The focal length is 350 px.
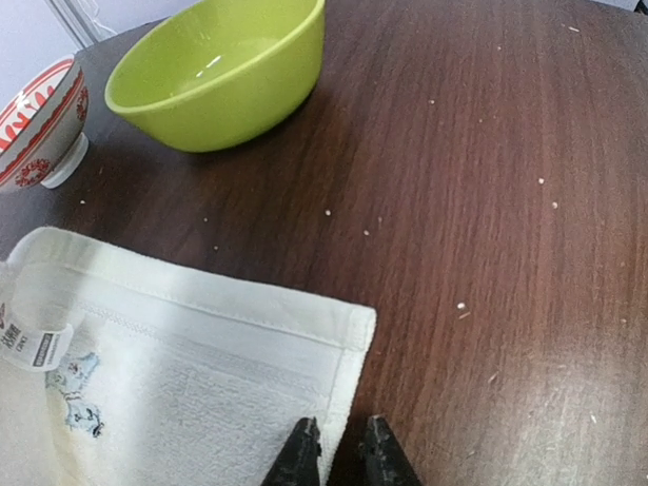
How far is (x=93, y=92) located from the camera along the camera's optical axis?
0.273 metres

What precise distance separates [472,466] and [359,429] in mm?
36

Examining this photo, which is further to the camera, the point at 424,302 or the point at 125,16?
the point at 125,16

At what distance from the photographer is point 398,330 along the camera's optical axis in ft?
0.352

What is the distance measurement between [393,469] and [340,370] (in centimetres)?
4.2

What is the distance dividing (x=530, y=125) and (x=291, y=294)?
0.125 m

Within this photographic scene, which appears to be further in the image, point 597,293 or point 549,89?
point 549,89

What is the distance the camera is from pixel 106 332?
0.130 m

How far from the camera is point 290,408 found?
0.102 metres

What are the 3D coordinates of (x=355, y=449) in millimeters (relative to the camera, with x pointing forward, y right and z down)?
(92, 9, 61)

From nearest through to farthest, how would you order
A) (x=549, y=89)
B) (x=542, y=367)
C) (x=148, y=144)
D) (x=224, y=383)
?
(x=542, y=367), (x=224, y=383), (x=549, y=89), (x=148, y=144)

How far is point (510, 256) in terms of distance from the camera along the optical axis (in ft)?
0.358

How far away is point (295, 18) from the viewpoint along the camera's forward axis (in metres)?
0.163

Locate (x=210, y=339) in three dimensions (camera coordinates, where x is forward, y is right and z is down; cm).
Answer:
(12.0, -4.1, 3.5)

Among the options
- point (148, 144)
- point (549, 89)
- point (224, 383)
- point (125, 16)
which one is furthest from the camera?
point (125, 16)

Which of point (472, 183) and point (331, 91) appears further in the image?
point (331, 91)

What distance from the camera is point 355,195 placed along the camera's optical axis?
137 mm

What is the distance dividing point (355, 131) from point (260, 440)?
0.130 meters

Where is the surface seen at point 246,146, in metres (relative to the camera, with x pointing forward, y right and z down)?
(0.167, -0.038, -0.047)

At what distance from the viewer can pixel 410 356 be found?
10.2cm

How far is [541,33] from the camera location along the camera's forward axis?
6.55 inches

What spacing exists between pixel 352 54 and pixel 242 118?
3.71 inches
